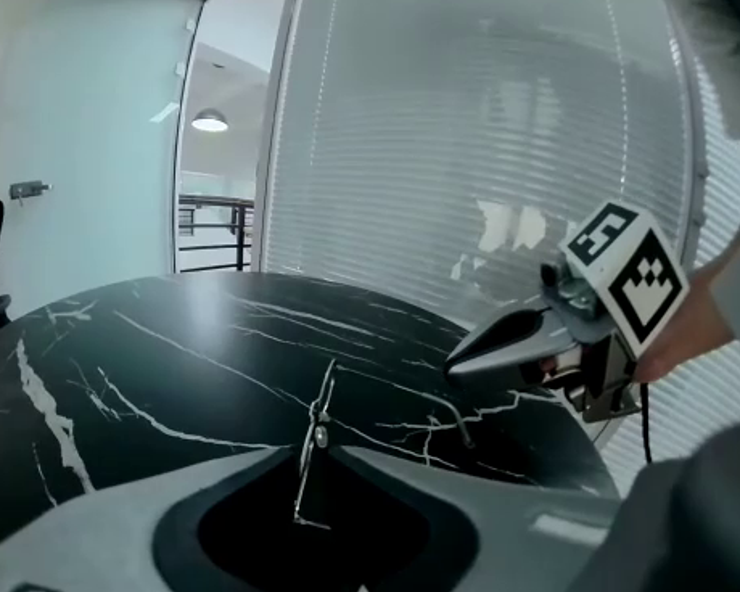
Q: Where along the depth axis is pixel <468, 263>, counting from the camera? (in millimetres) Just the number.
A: 560
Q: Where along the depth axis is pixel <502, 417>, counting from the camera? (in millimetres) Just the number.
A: 238
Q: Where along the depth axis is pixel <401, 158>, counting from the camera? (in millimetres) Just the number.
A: 585
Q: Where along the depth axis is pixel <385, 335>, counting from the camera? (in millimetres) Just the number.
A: 371
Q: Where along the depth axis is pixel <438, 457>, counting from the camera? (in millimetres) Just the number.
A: 170
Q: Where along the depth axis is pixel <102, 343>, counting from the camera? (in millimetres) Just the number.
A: 170
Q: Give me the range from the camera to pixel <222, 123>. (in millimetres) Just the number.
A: 2276
